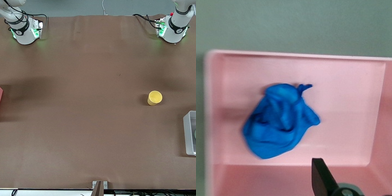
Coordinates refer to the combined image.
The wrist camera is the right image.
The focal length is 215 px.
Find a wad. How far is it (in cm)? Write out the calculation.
Position in the image: (279, 120)
Endpoints: (242, 129), (313, 111)
Size in pixels = √((313 - 242)² + (129 - 111)²) = 73 px
Physical size ≈ 13.4 cm
Depth = focal length × physical size / size in pixels = 215 × 13.4 / 73 = 39.5 cm
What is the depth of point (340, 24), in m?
0.37
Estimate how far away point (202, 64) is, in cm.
37.7
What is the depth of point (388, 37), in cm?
38.0
